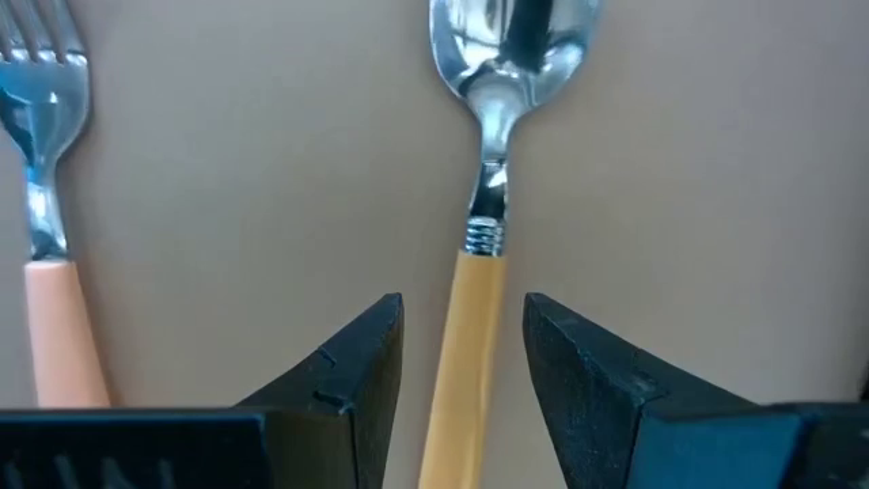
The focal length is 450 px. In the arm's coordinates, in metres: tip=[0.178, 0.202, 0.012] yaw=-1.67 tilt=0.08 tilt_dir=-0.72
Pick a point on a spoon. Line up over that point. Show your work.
Spoon: at (474, 272)
Going straight down, the gripper lands at: (466, 296)
Error right in the picture ~ 0.002 m
Error up in the picture ~ 0.007 m
Picture right, in the arm's axes = (cos(yaw), sin(yaw)) = (cos(-1.67), sin(-1.67)) = (-0.099, -0.995)
Picture up, in the arm's axes = (-sin(yaw), cos(yaw)) = (0.995, -0.099)
Move = error right * picture right + error up * picture up = 0.002 * (-0.099, -0.995) + 0.007 * (0.995, -0.099) = (0.007, -0.003) m
New position = tip + move = (0.178, 0.202) + (0.007, -0.003) = (0.185, 0.199) m
Distance to move = sqrt(0.007**2 + (-0.003)**2) = 0.008 m
Lined up to begin with (within 0.02 m)? 0.008 < 0.02, so yes
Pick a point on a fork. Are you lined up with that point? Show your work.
Fork: at (49, 245)
Going straight down, the gripper lands at: (466, 296)
Error right in the picture ~ -0.113 m
Error up in the picture ~ 0.016 m
Picture right, in the arm's axes = (cos(yaw), sin(yaw)) = (cos(-1.67), sin(-1.67)) = (-0.099, -0.995)
Picture up, in the arm's axes = (-sin(yaw), cos(yaw)) = (0.995, -0.099)
Move = error right * picture right + error up * picture up = -0.113 * (-0.099, -0.995) + 0.016 * (0.995, -0.099) = (0.027, 0.111) m
New position = tip + move = (0.178, 0.202) + (0.027, 0.111) = (0.205, 0.313) m
Distance to move = sqrt(0.027**2 + 0.111**2) = 0.114 m
Lined up (within 0.02 m)? 0.114 >= 0.02, so no
